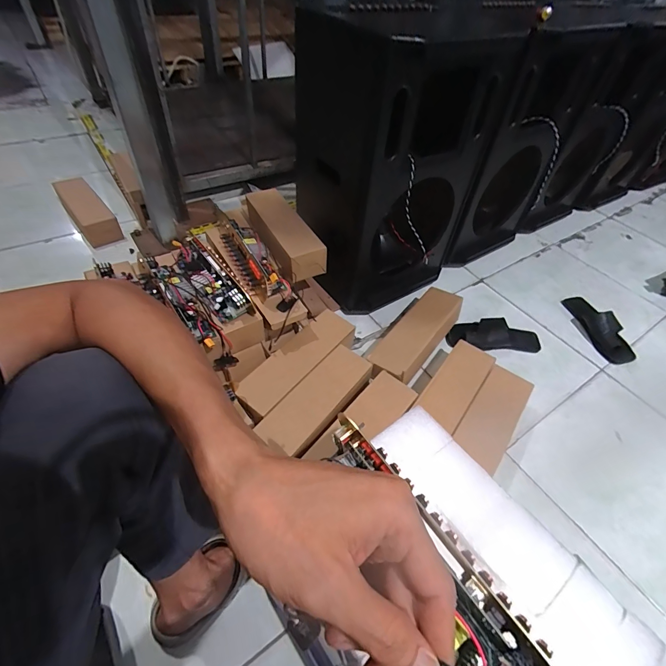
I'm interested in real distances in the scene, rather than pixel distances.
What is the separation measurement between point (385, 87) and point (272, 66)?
5.936 ft

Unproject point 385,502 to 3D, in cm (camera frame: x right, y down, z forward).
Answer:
(2.4, 7.6, 16.1)

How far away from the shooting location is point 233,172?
1.261m

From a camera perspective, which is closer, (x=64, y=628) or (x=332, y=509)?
(x=332, y=509)

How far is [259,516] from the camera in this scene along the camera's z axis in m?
0.156

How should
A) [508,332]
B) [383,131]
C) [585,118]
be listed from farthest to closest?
[585,118] > [508,332] > [383,131]

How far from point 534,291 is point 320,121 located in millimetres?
780

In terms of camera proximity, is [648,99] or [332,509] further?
[648,99]

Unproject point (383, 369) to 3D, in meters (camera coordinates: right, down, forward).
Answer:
(0.108, 0.077, 0.768)

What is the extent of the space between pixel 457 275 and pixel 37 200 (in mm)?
1343

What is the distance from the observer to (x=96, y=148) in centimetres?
145.5

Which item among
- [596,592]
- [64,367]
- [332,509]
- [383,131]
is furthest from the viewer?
[383,131]

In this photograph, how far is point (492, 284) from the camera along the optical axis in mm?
1092

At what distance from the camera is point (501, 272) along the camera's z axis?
1135mm

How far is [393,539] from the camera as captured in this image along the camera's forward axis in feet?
0.522

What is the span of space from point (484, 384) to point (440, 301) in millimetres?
236

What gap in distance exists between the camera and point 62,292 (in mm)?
292

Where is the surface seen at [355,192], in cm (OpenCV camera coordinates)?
(4.8, -29.5, 75.6)

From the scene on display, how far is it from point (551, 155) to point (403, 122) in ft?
1.862

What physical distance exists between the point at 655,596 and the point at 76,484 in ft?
2.796

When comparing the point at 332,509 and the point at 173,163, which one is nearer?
the point at 332,509

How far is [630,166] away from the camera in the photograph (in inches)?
56.99

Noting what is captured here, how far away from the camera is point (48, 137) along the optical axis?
1.491m
